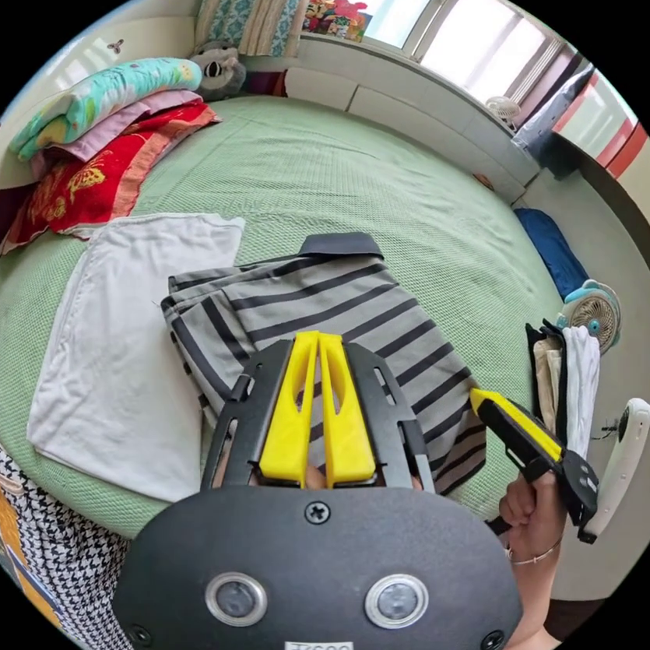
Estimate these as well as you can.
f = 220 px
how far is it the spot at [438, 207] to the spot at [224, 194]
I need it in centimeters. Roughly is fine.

Straight line: 57 centimeters.

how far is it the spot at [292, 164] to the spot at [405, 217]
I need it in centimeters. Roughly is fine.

Straight line: 29 centimeters.

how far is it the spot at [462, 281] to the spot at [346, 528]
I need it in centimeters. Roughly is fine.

Straight line: 49 centimeters.

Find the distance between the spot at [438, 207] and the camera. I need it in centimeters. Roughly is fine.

Roughly 55 centimeters.

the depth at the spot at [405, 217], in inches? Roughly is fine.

Around 17 inches.

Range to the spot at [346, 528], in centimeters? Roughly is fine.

About 4 centimeters from the camera.

